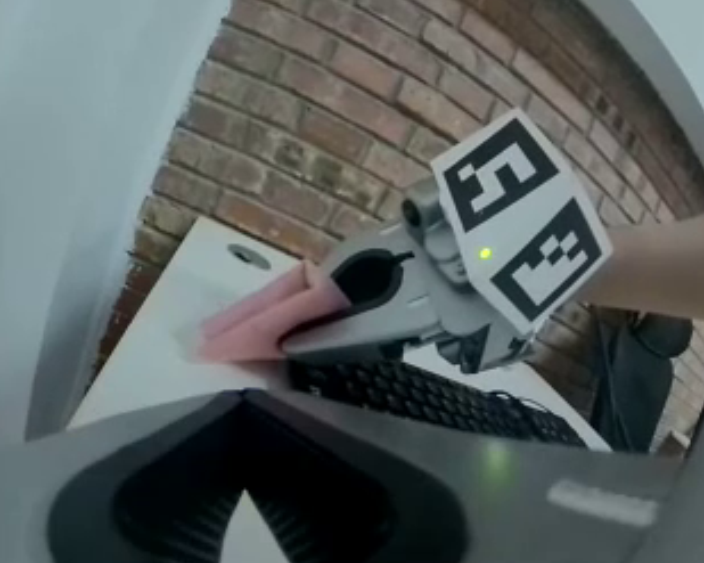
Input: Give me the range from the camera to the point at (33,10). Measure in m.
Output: 0.175 m
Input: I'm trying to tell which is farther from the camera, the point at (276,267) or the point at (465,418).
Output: The point at (276,267)
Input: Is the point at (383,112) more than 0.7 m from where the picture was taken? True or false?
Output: False
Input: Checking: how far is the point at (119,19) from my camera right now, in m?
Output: 0.220 m
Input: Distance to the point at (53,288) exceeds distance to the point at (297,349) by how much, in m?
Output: 0.091 m
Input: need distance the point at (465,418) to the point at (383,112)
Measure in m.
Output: 0.445 m
